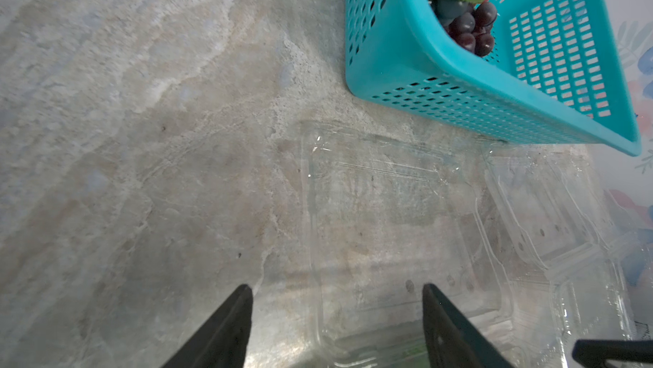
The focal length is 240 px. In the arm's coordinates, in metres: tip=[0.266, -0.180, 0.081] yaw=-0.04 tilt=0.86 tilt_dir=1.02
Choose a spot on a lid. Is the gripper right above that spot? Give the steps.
Lid: pixel (390, 198)
Spot straight below the gripper: (284, 267)
Offset right in the picture: about 0.089 m
Offset up in the picture: about 0.045 m
Picture right, in the arm's axes = (cos(yaw), sin(yaw)) = (cos(-0.04), sin(-0.04)) = (0.999, -0.040)
Picture up, in the arm's axes = (-sin(yaw), cos(yaw)) = (0.040, 0.999)
Move = offset right * picture right + offset up * picture up = 0.089 * (0.999, -0.040) + 0.045 * (0.040, 0.999) = (0.091, 0.041) m
Goal = tip + move = (0.266, -0.180) + (0.091, 0.041) = (0.357, -0.139) m
Distance to move = sqrt(0.091^2 + 0.041^2) = 0.100 m
Lined up (within 0.02 m)? 0.100 >= 0.02, so no
